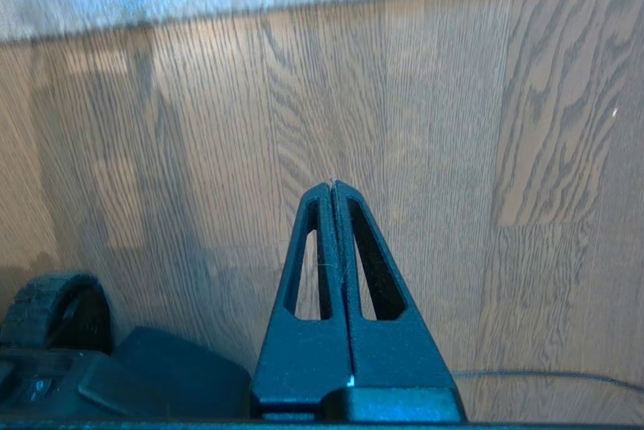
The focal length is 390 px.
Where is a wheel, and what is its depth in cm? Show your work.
Location: (57, 317)
Opposite edges: (9, 308), (109, 313)
Apparent size = sqrt((109 - 9)^2 + (313 - 308)^2) = 100 px
True size: about 12.6 cm
Depth = focal length * true size / apparent size = 390 * 12.6 / 100 = 49.1 cm
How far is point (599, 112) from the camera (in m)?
0.426
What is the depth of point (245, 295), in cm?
54.5
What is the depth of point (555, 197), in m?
0.466
